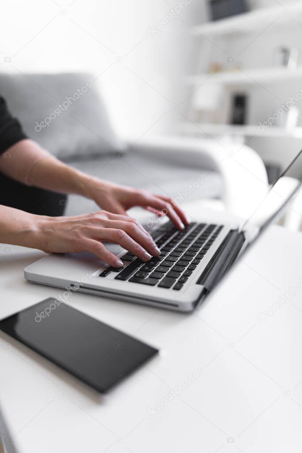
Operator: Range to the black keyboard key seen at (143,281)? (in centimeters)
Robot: Approximately 80.5 cm.
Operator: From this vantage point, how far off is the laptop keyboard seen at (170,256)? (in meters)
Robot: 0.876 m, roughly.
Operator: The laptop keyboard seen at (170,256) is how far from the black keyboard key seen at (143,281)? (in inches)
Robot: It comes to 3.5 in.
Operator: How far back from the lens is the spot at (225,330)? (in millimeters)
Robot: Approximately 762 mm.
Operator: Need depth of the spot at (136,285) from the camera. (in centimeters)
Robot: Depth: 79.9 cm.
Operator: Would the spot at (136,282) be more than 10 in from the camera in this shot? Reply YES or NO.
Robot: YES.
